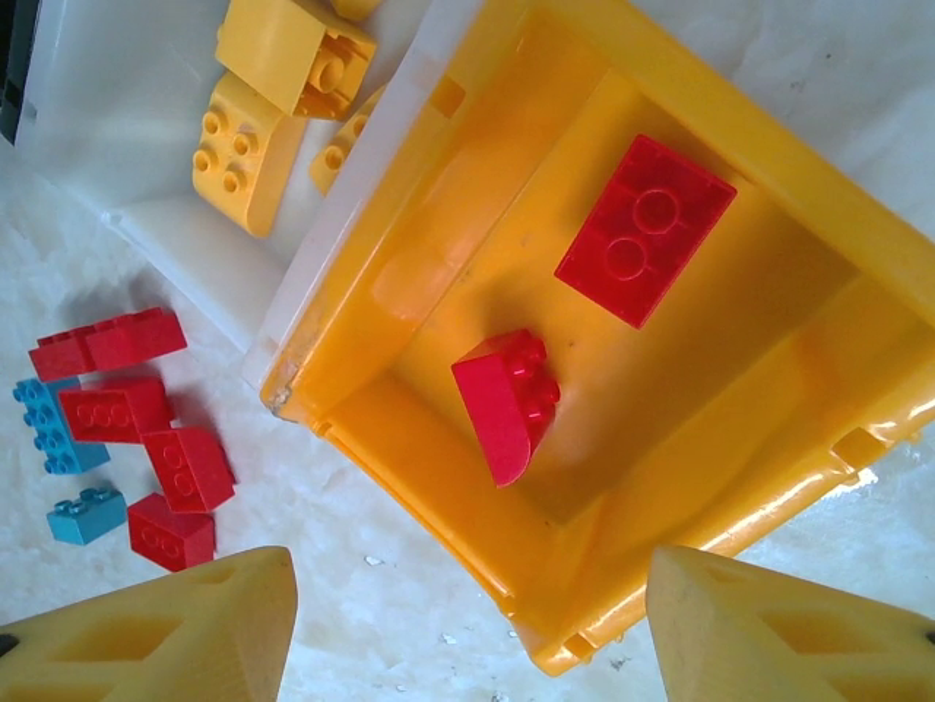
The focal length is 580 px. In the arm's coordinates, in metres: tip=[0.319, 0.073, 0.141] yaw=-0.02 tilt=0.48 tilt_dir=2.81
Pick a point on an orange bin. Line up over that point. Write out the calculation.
Orange bin: pixel (780, 366)
Going straight down, the gripper lands at: (629, 357)
Gap right in the image ≈ 0.047 m
Gap up in the image ≈ 0.008 m
Image right, in the arm's axes = (cos(yaw), sin(yaw)) = (cos(-0.02), sin(-0.02)) = (1.000, -0.020)
Image up, in the arm's axes = (-sin(yaw), cos(yaw)) = (0.020, 1.000)
Move = gap right * image right + gap up * image up = 0.047 * (1.000, -0.020) + 0.008 * (0.020, 1.000) = (0.047, 0.007) m
New position = tip + move = (0.319, 0.073) + (0.047, 0.007) = (0.366, 0.080) m
Distance to move = sqrt(0.047^2 + 0.007^2) = 0.048 m
Already lined up (within 0.02 m)? 0.048 >= 0.02, so no
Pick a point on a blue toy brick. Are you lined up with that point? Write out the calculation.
Blue toy brick: pixel (79, 519)
Going straight down, the gripper lands at: (629, 357)
Gap right in the image ≈ -0.314 m
Gap up in the image ≈ -0.140 m
Image right, in the arm's axes = (cos(yaw), sin(yaw)) = (cos(-0.02), sin(-0.02)) = (1.000, -0.020)
Image up, in the arm's axes = (-sin(yaw), cos(yaw)) = (0.020, 1.000)
Move = gap right * image right + gap up * image up = -0.314 * (1.000, -0.020) + (-0.140) * (0.020, 1.000) = (-0.317, -0.134) m
New position = tip + move = (0.319, 0.073) + (-0.317, -0.134) = (0.002, -0.061) m
Distance to move = sqrt((-0.317)^2 + (-0.134)^2) = 0.344 m
Lined up (within 0.02 m)? 0.344 >= 0.02, so no
